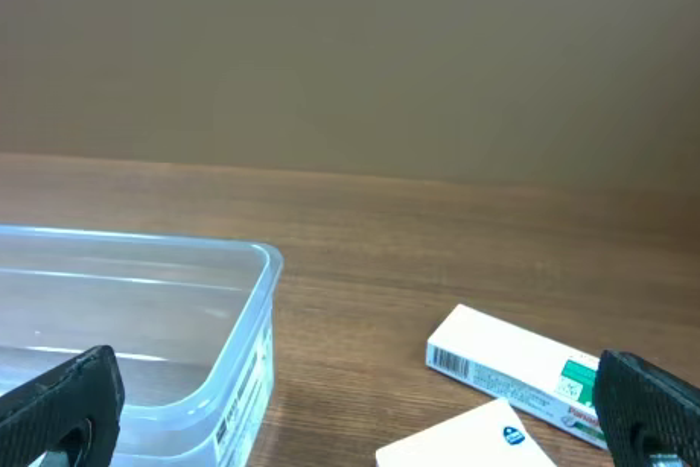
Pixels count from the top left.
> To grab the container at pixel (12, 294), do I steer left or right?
Left, judging by the image.
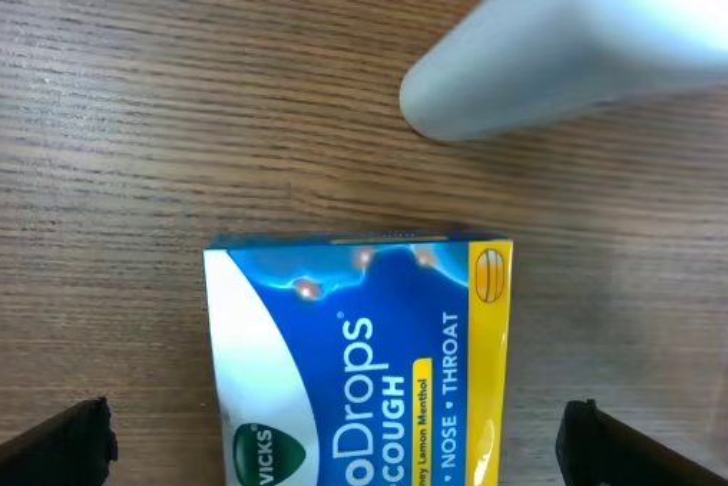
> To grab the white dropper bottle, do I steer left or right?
Right, judging by the image.
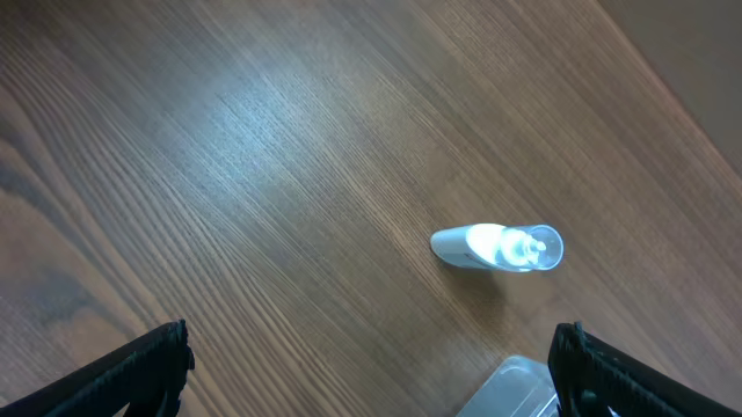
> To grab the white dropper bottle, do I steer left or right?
Right, judging by the image.
